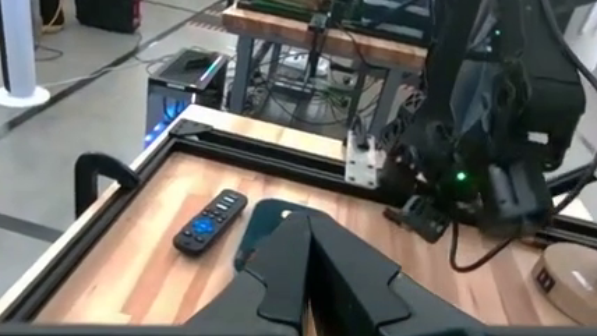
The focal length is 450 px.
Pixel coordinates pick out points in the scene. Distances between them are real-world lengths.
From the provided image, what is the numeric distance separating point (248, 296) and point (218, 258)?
1.636ft

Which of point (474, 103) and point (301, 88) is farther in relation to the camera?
point (301, 88)

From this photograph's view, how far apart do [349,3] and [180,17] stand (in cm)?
331.7

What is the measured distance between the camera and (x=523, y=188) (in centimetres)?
44.2

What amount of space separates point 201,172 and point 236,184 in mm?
59

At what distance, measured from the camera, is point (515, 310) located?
1.904ft

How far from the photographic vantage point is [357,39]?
1.70m

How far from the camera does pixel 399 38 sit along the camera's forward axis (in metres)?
1.79

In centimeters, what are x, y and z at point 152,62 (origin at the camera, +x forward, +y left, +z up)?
(340.4, 112.9, 82.0)

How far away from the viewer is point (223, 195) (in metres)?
0.63

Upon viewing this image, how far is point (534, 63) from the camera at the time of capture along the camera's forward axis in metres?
0.44

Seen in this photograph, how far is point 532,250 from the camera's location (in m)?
0.70

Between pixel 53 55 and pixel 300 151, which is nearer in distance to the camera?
pixel 300 151

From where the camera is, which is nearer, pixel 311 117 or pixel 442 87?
pixel 442 87

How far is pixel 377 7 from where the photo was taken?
1.81 metres

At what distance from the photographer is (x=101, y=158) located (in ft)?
1.95

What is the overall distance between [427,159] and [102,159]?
425 millimetres

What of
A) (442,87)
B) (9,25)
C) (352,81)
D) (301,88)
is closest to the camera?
(442,87)

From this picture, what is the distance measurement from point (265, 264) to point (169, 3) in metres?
5.46

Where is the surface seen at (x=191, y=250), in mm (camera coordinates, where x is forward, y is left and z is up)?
(530, 127, -97)

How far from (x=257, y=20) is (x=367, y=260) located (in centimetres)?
169.2

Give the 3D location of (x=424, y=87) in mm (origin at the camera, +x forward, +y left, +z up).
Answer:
(635, -174, 113)

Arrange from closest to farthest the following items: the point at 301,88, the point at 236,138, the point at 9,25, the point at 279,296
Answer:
the point at 279,296, the point at 236,138, the point at 9,25, the point at 301,88
